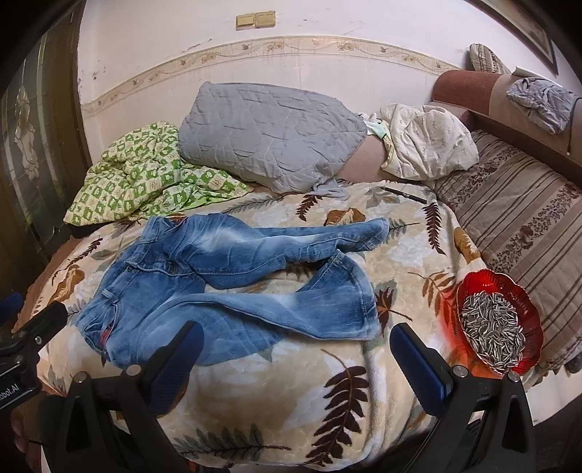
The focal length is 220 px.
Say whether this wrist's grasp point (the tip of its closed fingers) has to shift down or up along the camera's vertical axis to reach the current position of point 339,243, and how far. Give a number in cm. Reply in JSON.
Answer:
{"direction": "up", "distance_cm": 5.6}

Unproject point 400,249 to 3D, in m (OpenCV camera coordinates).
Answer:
(0.222, -0.015, 0.433)

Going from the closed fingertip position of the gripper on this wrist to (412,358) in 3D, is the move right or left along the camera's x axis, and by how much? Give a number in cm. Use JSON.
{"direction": "right", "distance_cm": 5.1}

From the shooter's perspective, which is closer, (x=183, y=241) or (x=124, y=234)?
(x=183, y=241)

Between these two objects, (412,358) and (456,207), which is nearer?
(412,358)

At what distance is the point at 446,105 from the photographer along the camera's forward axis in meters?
0.61

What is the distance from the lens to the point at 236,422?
0.20 metres

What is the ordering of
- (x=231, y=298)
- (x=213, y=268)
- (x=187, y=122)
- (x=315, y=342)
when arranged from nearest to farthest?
(x=231, y=298), (x=315, y=342), (x=213, y=268), (x=187, y=122)

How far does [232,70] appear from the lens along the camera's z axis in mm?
698

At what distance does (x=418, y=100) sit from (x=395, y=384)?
3.735 ft

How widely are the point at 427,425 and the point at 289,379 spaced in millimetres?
194

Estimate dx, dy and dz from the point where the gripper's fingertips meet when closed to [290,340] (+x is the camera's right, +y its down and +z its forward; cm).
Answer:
(-0.6, 7.5, 15.4)

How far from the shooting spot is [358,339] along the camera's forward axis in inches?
9.70

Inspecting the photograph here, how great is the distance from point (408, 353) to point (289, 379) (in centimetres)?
19.8

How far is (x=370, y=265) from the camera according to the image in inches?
15.52

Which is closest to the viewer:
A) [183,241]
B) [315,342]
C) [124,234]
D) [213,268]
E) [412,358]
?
[412,358]

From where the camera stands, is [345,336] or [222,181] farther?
[222,181]

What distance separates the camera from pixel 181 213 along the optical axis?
568 millimetres

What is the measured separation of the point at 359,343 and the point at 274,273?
7.32 inches

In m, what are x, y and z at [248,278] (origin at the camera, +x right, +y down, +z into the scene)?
(-0.074, 0.036, 0.359)

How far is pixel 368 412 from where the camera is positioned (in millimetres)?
205

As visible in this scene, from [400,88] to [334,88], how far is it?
1.047 ft

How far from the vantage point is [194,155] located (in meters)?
0.61

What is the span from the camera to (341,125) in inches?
23.41

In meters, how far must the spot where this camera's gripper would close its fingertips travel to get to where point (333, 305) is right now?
0.15

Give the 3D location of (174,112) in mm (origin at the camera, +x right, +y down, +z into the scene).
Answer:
(-579, -691, 795)

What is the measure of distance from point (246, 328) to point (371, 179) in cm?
65.6
